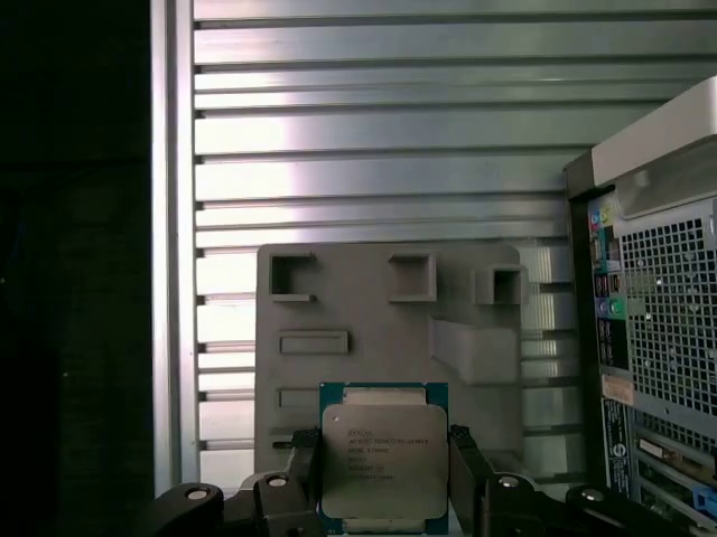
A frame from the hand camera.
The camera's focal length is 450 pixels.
Query: Camera-to-grey plastic fixture at pixel [370, 303] range (inches)? Tell me briefly.
Result: 14.4 in, roughly.
Query: Tell me how far into the scene the cpu at pixel [383, 453] sits, measured from the camera. In inches, please. Tell me briefly.
Result: About 5.9 in from the camera.
Query: Give the depth of point [607, 261] relative to the camera. In inches, please. Tell me briefly.
Result: Close to 13.3 in.
Query: What's the distance to point [676, 210] from the camera position (inches)? Answer in a sentence.
Result: The camera is 10.4 in from point [676, 210].
Query: Tell which is farther away: point [281, 397] or point [77, 74]. Answer in a sentence.
Result: Point [77, 74] is the farther one.
Query: Pick the farther one: point [515, 492] or point [101, 227]. Answer in a sentence.
Result: It's point [101, 227].
Query: How far does point [212, 292] lie from the point of view of this shot (inches)? Answer in a sentence.
Result: It's 14.6 in away.
